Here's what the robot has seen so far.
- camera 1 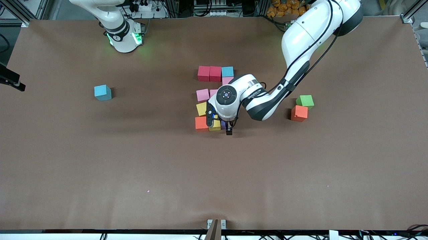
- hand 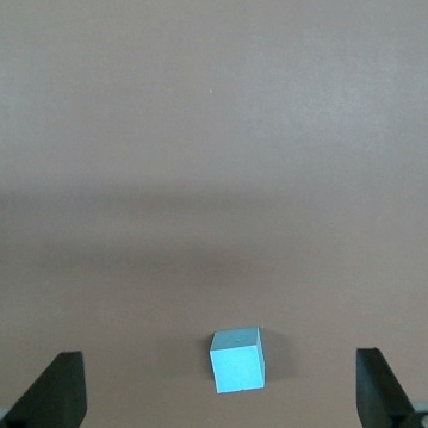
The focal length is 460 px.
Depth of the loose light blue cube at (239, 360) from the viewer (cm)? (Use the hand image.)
58 centimetres
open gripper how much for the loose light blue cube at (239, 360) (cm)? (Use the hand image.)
7 centimetres
